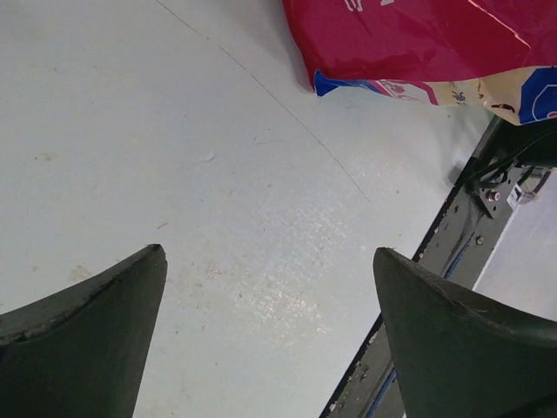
1. Of the point at (67,26) and the point at (552,242), is the latter farther from the camera?
Options: No | Yes
Yes
2. Say whether the point at (1,135) is located less than 11 cm from the camera that shot this.
Options: Yes | No
No
3. What's farther from the viewpoint: the point at (444,313) or the point at (519,332)?
Options: the point at (519,332) | the point at (444,313)
the point at (444,313)
4. need distance the point at (414,378) to the point at (444,313)
Options: 2.9 cm | 12.0 cm | 5.9 cm | 24.2 cm
2.9 cm
